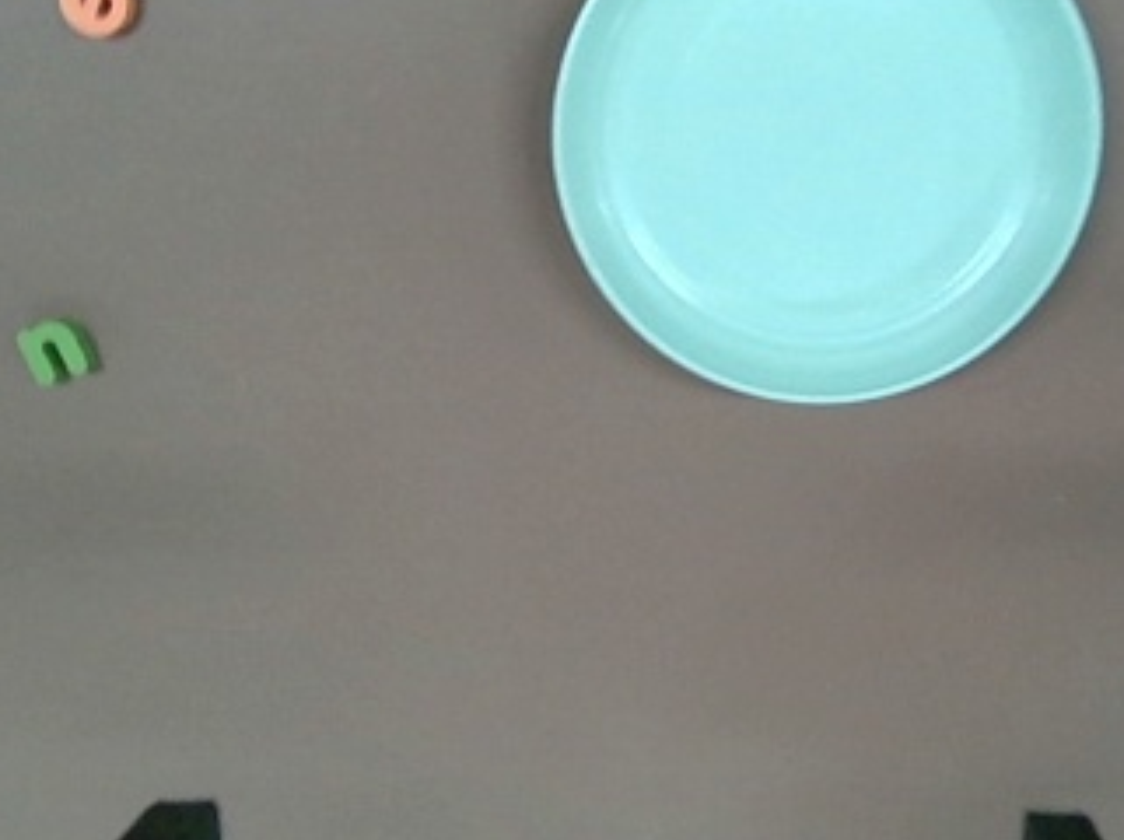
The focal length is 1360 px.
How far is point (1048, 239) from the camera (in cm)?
50.7
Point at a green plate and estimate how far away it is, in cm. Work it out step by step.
Location: (828, 131)
Edge pixels: (551, 131), (1101, 131)
Span in the image = 1101 - 551 = 550 px
Physical span ≈ 19.9 cm
Distance from the camera = focal length * physical span / span in the image = 1360 * 19.9 / 550 = 49.2 cm
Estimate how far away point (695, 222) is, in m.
0.52
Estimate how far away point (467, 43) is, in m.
0.51
